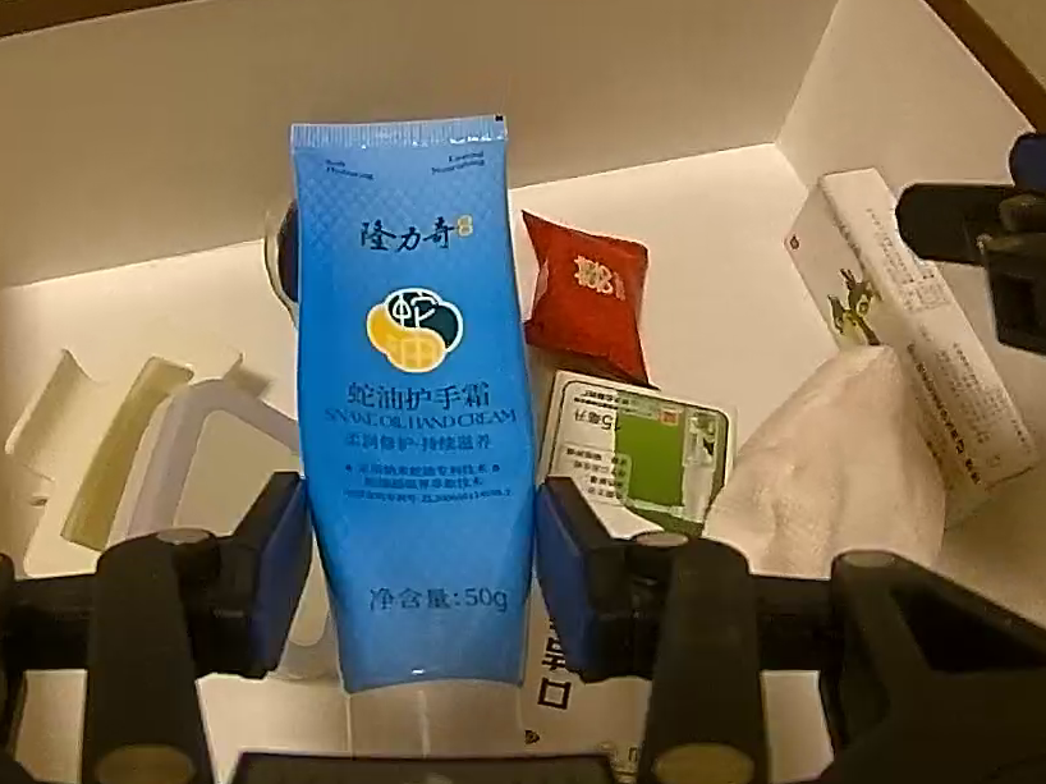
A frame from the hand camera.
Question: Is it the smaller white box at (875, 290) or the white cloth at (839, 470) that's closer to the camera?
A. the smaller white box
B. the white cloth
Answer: B

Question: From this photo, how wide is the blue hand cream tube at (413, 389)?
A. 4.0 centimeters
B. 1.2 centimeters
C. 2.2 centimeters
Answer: A

